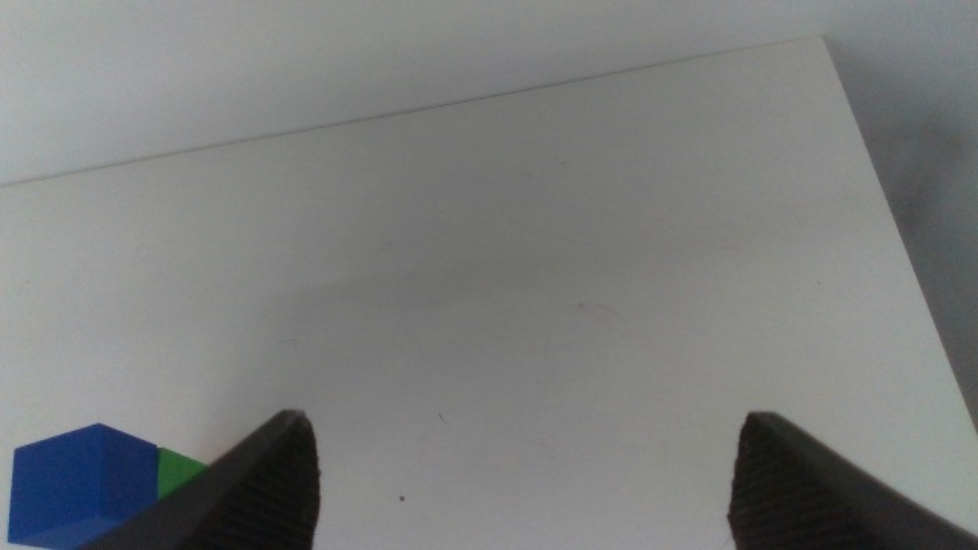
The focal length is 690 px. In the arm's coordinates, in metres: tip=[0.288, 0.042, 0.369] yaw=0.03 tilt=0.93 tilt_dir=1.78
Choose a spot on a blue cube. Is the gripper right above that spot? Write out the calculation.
Blue cube: pixel (83, 488)
Going straight down, the gripper lands: below the image
Gap right in the image ≈ -0.272 m
Gap up in the image ≈ 0.059 m
Image right, in the arm's axes = (cos(yaw), sin(yaw)) = (cos(0.03), sin(0.03)) = (1.000, 0.030)
Image up, in the arm's axes = (-sin(yaw), cos(yaw)) = (-0.030, 1.000)
Move = gap right · image right + gap up · image up = -0.272 · (1.000, 0.030) + 0.059 · (-0.030, 1.000) = (-0.274, 0.051) m
Goal = tip + move = (0.288, 0.042) + (-0.274, 0.051) = (0.014, 0.093) m
Distance to move = √((-0.274)² + 0.051²) = 0.279 m
Lined up (within 0.02 m)? 0.279 ≥ 0.02, so no
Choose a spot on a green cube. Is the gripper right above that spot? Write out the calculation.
Green cube: pixel (174, 459)
Going straight down, the gripper lands: below the image
Gap right in the image ≈ -0.260 m
Gap up in the image ≈ 0.089 m
Image right, in the arm's axes = (cos(yaw), sin(yaw)) = (cos(0.03), sin(0.03)) = (1.000, 0.030)
Image up, in the arm's axes = (-sin(yaw), cos(yaw)) = (-0.030, 1.000)
Move = gap right · image right + gap up · image up = -0.260 · (1.000, 0.030) + 0.089 · (-0.030, 1.000) = (-0.263, 0.081) m
Goal = tip + move = (0.288, 0.042) + (-0.263, 0.081) = (0.025, 0.123) m
Distance to move = √((-0.263)² + 0.081²) = 0.275 m
Lined up (within 0.02 m)? 0.275 ≥ 0.02, so no
